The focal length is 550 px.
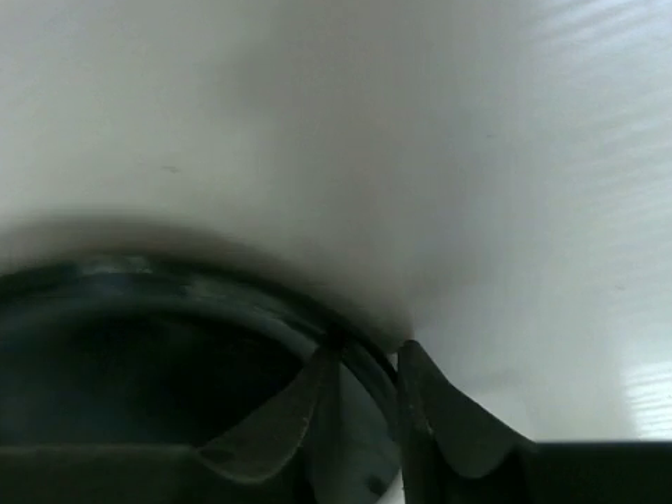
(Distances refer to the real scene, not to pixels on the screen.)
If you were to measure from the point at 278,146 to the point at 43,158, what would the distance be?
0.161 feet

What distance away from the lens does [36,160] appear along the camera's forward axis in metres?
0.115

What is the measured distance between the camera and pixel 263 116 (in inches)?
3.89

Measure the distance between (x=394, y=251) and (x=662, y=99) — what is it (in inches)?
2.26

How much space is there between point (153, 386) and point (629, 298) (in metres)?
0.122

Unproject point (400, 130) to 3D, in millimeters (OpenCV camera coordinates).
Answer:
(11, -21, 96)

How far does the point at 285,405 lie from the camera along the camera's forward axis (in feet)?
0.315

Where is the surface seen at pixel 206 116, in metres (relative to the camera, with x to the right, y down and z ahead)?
(-0.023, -0.024, 0.101)

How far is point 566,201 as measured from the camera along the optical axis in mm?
102

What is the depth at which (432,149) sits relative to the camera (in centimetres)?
9.8

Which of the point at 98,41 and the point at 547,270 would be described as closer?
the point at 98,41

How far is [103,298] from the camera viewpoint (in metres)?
0.132

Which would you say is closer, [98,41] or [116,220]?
[98,41]

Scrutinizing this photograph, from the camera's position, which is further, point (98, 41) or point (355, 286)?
point (355, 286)

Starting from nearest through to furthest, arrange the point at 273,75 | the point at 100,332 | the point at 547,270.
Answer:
the point at 273,75 → the point at 547,270 → the point at 100,332

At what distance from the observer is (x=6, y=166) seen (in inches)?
4.63

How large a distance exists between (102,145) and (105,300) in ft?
0.133

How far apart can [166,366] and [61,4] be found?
0.089m

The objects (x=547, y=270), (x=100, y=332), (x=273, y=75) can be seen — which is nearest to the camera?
(x=273, y=75)

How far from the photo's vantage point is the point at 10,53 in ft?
0.322

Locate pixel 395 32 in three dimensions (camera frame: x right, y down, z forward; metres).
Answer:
(0.009, -0.033, 0.084)

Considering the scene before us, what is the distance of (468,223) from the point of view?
0.109m

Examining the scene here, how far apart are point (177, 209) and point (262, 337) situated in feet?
0.129
